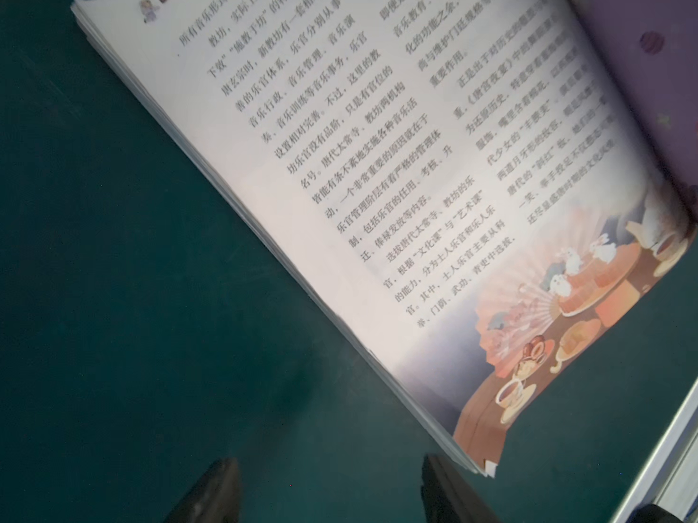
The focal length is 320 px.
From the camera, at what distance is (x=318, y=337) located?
14.9cm

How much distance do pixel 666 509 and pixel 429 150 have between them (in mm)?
236

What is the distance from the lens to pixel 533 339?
16.3 centimetres

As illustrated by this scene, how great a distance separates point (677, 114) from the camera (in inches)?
5.68

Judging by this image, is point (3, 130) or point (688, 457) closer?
point (3, 130)

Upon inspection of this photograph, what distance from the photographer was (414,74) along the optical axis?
0.140 m

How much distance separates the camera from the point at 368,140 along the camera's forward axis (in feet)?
0.460

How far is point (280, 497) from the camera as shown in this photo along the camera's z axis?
0.150 m

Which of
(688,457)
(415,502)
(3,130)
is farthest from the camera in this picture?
(688,457)

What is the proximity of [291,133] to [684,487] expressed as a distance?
0.286 meters

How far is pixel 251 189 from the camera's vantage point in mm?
137

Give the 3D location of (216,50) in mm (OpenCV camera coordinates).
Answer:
(-55, -80, 128)

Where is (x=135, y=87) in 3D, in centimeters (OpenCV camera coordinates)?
(-8.9, -6.8, 12.8)

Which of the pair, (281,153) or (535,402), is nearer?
(281,153)

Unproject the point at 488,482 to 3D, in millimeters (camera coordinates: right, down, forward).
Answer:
(72, 108, 168)

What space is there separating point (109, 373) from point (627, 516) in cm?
28.2

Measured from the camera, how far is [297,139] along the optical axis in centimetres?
13.6

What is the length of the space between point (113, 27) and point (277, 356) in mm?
145

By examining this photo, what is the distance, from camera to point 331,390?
0.152 meters

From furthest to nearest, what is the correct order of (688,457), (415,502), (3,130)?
(688,457)
(415,502)
(3,130)

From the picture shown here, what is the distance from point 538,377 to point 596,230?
0.245ft

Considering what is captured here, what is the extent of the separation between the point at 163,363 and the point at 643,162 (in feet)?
0.812
